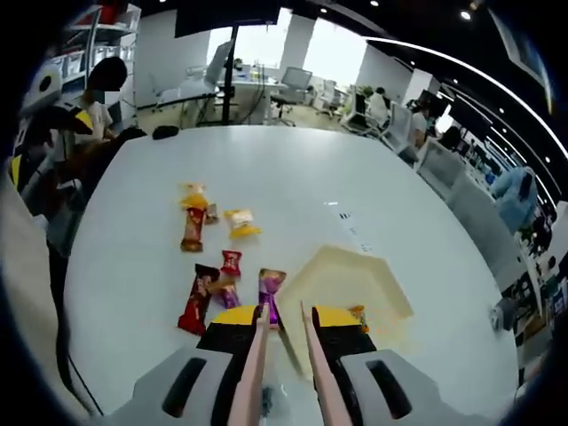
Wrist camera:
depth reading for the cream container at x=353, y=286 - 0.27 metres
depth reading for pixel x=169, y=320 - 0.18 metres
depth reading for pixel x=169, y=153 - 0.42 metres
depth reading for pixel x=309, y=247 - 0.31 metres
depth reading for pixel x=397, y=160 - 0.74 metres
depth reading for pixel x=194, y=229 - 0.27 metres
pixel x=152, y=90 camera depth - 2.44 metres
